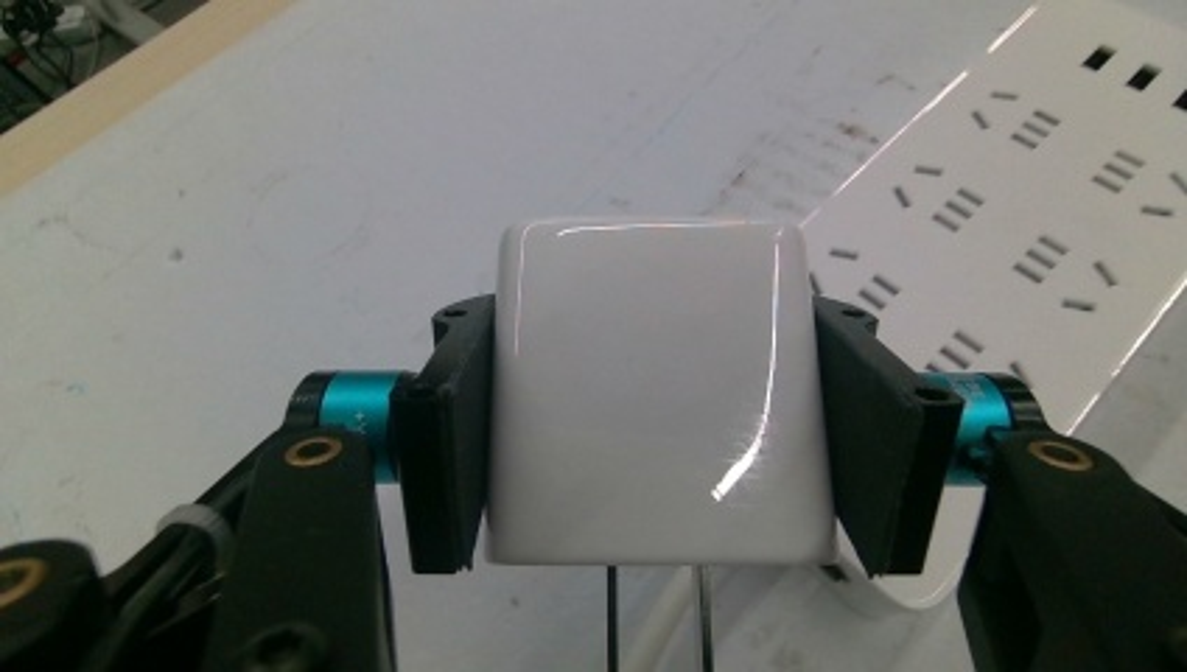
width across the glossy white plug adapter = 40 millimetres.
more distant: the power strip at (1000, 236) or the glossy white plug adapter = The power strip.
